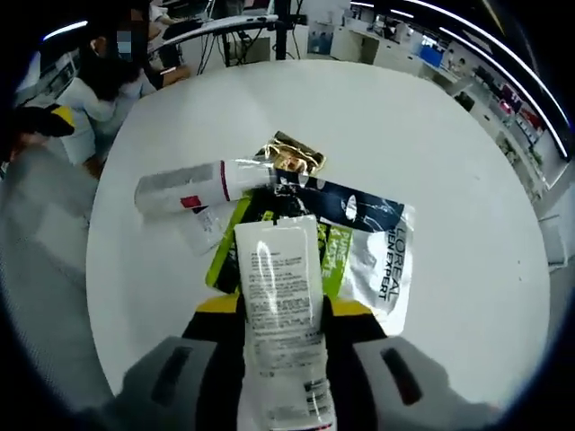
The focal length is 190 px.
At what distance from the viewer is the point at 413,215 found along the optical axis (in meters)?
0.162

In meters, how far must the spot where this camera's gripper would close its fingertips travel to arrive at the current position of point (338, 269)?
0.031

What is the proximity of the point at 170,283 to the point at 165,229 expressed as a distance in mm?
50

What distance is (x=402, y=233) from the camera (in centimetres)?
14.9

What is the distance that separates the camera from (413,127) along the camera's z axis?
0.814 ft

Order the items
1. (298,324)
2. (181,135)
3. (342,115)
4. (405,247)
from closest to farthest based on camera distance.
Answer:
(298,324) → (405,247) → (181,135) → (342,115)

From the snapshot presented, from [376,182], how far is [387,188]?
0.013 meters

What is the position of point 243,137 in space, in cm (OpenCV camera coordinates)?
(-4.9, -9.0, 20.4)

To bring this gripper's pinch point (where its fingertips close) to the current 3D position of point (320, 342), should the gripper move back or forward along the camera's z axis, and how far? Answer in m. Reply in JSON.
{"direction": "back", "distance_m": 0.028}

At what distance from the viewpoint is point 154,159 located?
18.8 centimetres

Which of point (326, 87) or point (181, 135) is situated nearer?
point (181, 135)

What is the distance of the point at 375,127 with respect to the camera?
230mm

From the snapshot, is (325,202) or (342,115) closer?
(325,202)

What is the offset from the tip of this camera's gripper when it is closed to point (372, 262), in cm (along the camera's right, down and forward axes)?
(5.8, -1.7, 0.9)

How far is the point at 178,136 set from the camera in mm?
209

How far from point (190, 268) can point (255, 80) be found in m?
0.344

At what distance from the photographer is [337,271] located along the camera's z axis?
5.18 inches

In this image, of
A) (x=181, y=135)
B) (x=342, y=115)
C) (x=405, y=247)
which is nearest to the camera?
(x=405, y=247)

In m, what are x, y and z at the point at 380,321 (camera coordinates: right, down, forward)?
(0.072, 0.082, 0.115)

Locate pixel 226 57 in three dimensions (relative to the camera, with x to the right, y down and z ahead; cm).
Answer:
(-48.8, -130.2, 109.4)

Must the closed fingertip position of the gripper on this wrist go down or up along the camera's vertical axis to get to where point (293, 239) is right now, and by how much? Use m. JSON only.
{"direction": "up", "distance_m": 0.040}

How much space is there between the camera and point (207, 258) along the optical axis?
0.136 metres

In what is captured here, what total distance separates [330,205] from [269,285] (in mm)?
84

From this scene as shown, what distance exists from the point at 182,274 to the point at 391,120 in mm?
345

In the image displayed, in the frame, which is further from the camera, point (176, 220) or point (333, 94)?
point (333, 94)

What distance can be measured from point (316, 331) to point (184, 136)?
0.846 feet

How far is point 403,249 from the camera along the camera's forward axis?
0.468ft
